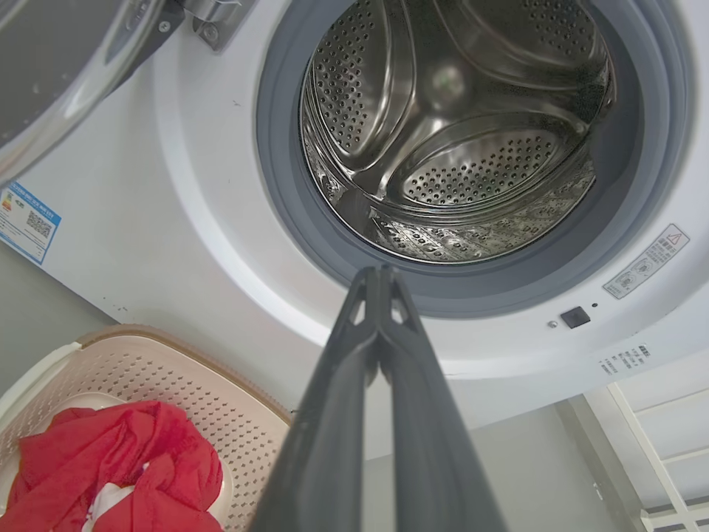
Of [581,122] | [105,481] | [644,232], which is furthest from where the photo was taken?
[581,122]

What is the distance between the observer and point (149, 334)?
0.407 m

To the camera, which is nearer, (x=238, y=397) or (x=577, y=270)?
(x=577, y=270)

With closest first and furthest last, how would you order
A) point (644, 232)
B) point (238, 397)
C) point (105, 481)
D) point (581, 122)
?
point (644, 232) < point (105, 481) < point (238, 397) < point (581, 122)

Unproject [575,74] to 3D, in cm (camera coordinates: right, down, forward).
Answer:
(34.9, -30.5, 53.7)

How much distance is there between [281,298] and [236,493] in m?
0.282

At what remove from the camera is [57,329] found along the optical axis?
48.2 centimetres

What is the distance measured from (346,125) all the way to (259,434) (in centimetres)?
53.4

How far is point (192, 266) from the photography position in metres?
0.407

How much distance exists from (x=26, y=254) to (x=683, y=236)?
707mm

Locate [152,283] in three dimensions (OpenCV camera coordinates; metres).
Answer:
(-0.233, 0.020, 0.439)

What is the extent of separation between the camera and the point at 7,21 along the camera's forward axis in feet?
0.473

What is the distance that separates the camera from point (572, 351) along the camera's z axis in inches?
14.64

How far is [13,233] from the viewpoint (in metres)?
0.447

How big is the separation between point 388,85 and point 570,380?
0.529m

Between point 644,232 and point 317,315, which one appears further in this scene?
point 317,315

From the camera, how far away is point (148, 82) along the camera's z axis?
0.974 ft

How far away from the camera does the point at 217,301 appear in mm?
431

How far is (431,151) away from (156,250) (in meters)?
0.485

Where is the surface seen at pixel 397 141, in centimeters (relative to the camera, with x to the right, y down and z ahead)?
(8.0, -23.3, 67.3)

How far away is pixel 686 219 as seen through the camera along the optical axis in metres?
0.276

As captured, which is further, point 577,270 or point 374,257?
point 374,257

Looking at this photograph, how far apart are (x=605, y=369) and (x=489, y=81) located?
0.470 metres
